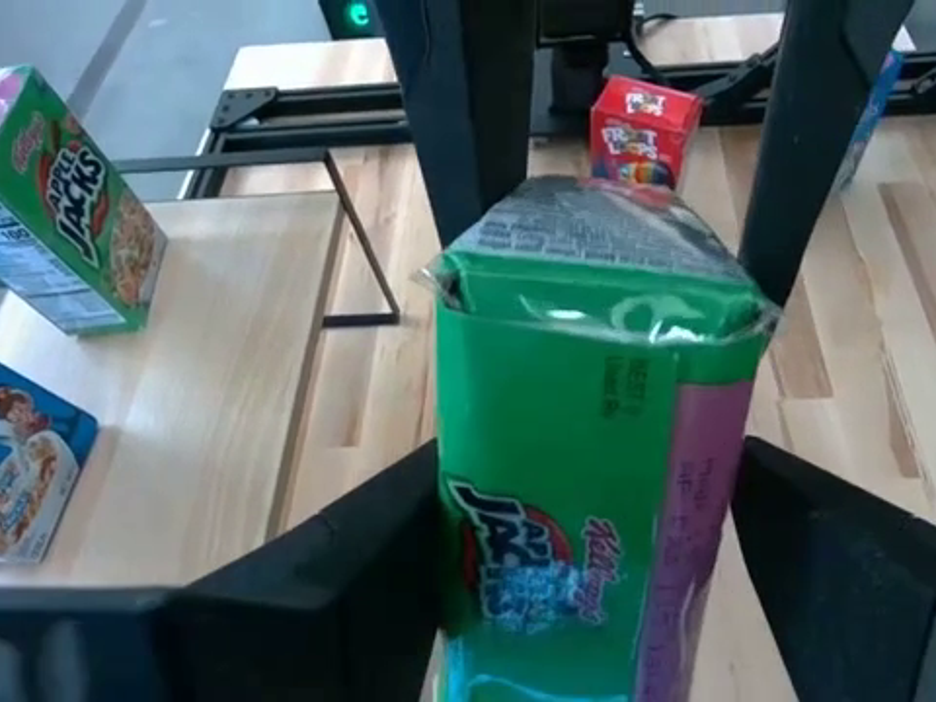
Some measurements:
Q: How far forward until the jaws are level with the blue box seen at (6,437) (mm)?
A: 148 mm
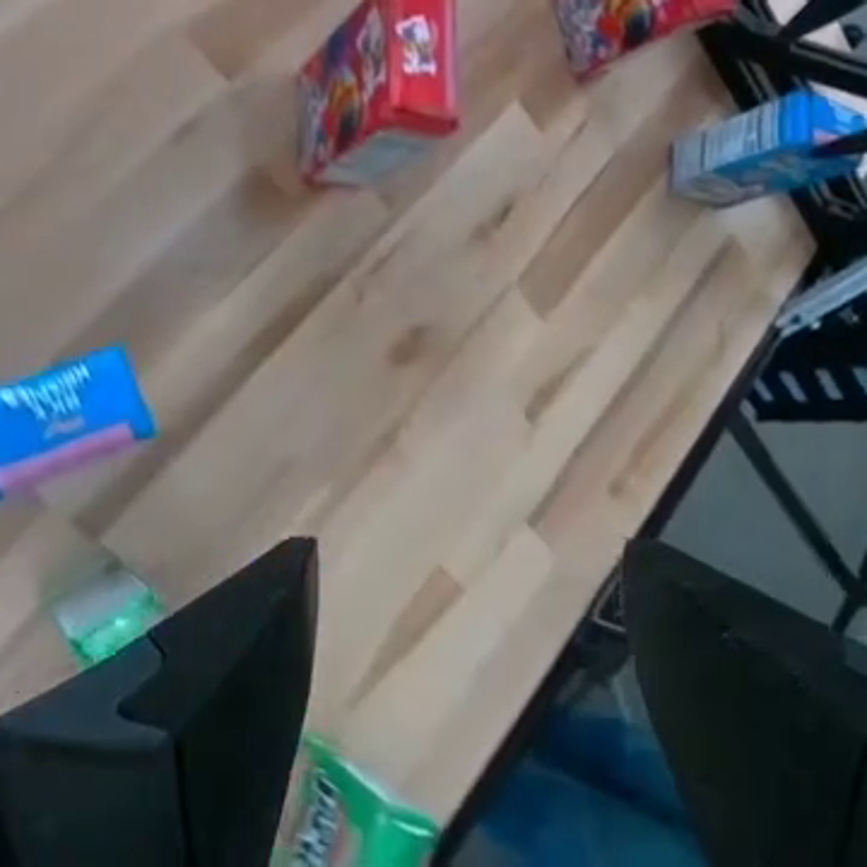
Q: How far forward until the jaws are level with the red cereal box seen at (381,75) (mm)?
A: 339 mm
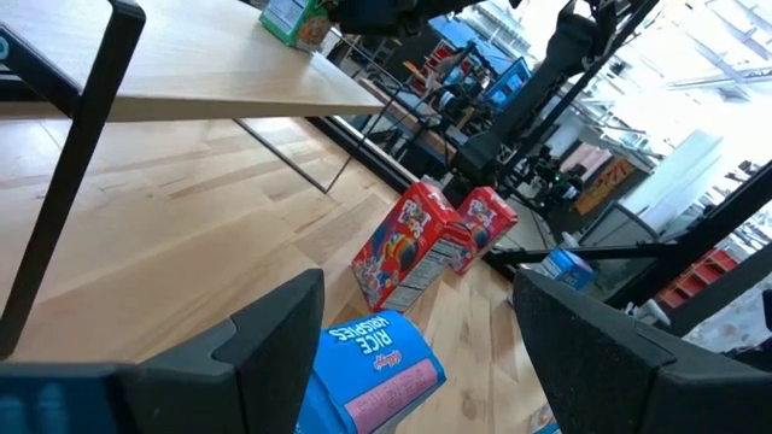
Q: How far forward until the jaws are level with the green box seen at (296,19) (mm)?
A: 347 mm
